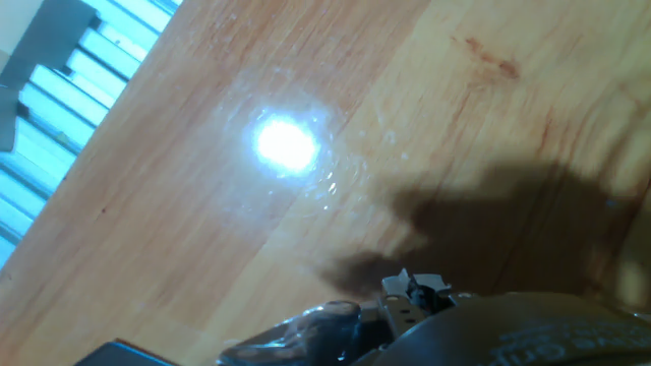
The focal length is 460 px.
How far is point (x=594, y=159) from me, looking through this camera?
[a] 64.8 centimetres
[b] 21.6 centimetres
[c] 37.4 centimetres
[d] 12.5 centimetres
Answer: c
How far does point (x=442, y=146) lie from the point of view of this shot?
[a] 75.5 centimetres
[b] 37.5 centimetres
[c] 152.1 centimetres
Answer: b
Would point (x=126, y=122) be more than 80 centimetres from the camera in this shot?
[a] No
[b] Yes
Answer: a
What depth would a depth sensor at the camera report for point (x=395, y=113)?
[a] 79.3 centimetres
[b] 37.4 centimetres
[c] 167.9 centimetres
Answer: b
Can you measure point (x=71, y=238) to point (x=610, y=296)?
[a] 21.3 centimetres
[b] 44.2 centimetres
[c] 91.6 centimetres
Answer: b
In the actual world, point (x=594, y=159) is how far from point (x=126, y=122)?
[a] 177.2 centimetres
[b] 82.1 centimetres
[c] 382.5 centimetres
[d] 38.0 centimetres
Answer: d
